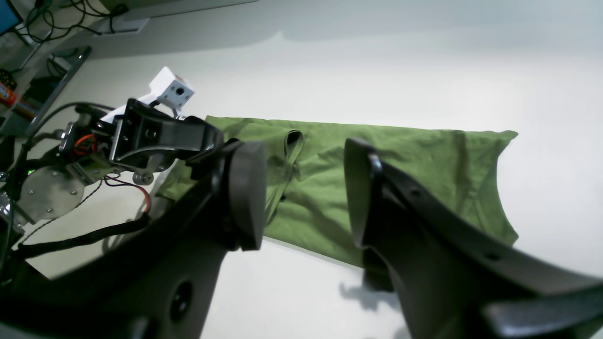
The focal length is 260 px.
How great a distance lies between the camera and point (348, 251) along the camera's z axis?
31.9cm

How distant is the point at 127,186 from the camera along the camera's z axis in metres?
0.441

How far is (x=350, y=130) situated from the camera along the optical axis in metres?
0.384

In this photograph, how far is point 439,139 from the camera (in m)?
0.341

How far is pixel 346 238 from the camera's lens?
0.319 meters

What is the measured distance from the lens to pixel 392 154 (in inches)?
13.92
